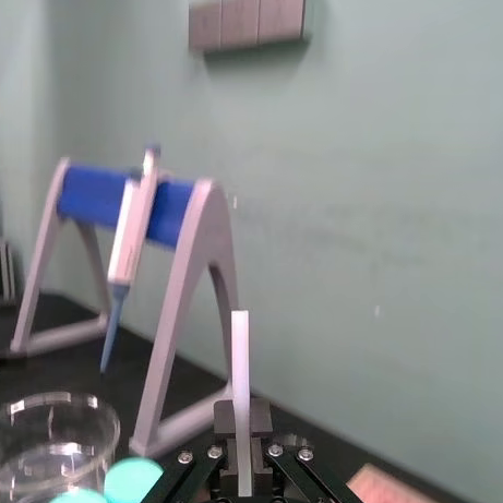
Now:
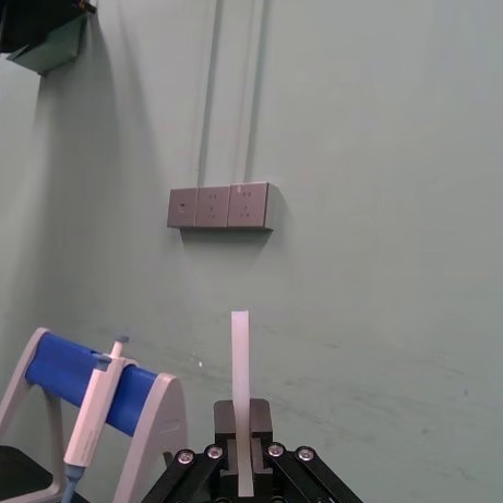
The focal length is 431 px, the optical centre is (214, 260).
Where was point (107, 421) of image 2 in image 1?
[147, 236]
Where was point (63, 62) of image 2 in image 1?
out of view
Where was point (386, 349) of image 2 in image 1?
[444, 162]
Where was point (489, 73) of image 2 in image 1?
out of view
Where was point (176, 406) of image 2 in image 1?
[219, 214]
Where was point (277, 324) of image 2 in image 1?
[318, 149]
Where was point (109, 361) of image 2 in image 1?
[142, 176]
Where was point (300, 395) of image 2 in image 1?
[344, 222]
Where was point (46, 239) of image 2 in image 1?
[58, 90]
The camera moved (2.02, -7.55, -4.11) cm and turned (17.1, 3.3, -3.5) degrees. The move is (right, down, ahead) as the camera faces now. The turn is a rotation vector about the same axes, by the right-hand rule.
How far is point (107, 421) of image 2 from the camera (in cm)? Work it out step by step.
Match in image 1: (147, 236)
Lens distortion: small
With the camera's turn undone = (147, 236) rotated by (-17.1, -3.3, 3.5) degrees = (117, 362)
Disparity in y = 362 - 421 = -59 px
Pixels from centre = 362 - 260 = 102 px
Depth = (focal length * move down - pixels from centre * move ahead) / disparity = (431 * (-7.55) - 102 * (-4.11)) / (-59) = (-3254.05 - (-419.22)) / (-59) = -2834.83 / (-59) = 48.0 cm
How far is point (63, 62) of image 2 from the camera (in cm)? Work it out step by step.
Match in image 1: out of view, so can't triangulate
Depth: about 138.7 cm
